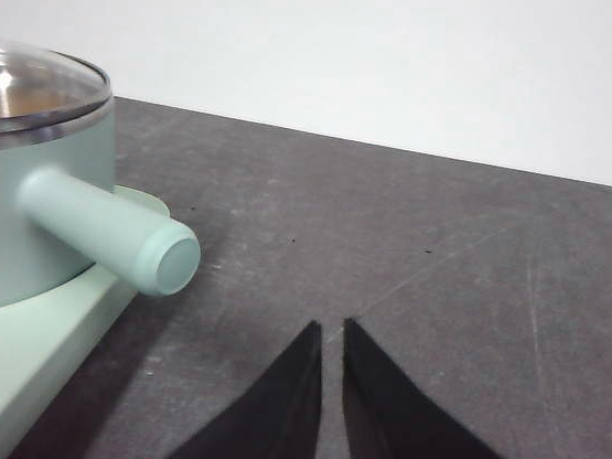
| pixel (211,82) depth (from camera) (cm) | 72.0 |
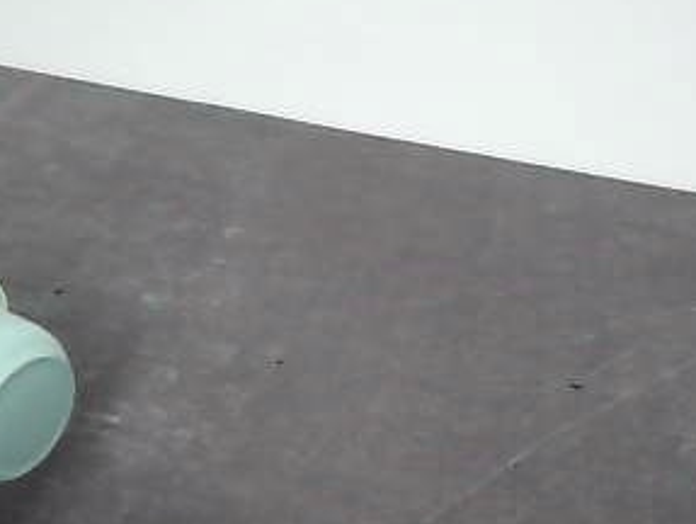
| pixel (318,231) depth (from camera) (cm) | 57.4 |
